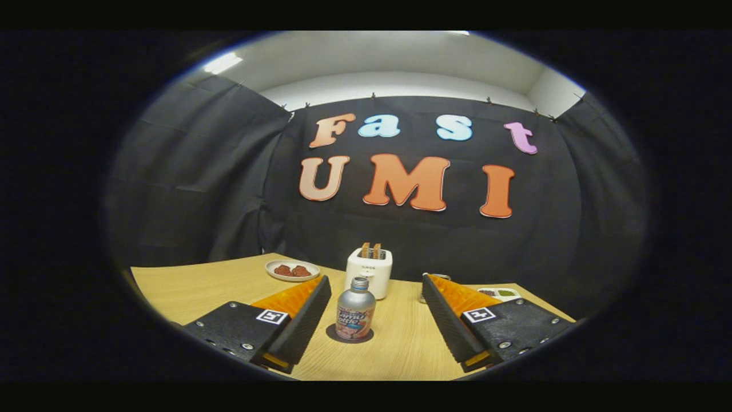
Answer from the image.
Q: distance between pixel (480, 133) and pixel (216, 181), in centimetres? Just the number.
133.8
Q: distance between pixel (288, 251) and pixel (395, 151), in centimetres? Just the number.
83.4
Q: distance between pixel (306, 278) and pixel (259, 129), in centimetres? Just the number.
99.6
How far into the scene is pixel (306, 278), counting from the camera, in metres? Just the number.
0.601
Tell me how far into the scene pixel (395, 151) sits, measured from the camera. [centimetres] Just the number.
83.6
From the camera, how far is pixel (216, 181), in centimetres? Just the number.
68.1
